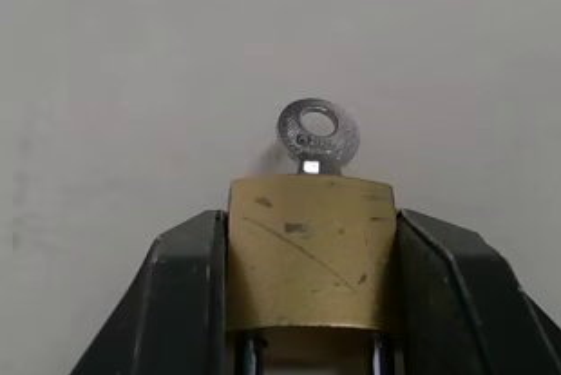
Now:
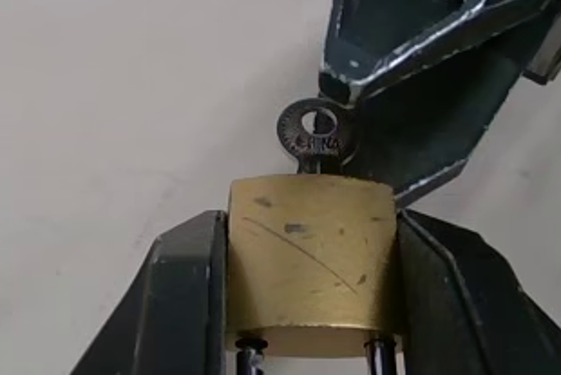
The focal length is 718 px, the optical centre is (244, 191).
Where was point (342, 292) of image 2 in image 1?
moved
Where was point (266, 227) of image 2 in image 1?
moved
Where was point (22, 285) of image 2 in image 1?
out of view
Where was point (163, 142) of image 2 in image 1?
out of view
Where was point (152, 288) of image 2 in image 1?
on the gripper
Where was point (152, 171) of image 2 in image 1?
out of view
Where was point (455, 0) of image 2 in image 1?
moved
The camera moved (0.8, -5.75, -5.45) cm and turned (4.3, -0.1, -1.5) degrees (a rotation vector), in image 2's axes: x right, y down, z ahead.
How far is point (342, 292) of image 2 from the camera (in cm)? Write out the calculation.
In image 1: it moved, so can't triangulate
Estimated depth: about 8.8 cm
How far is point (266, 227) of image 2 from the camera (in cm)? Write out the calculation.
In image 1: it moved, so can't triangulate
Estimated depth: about 9.1 cm
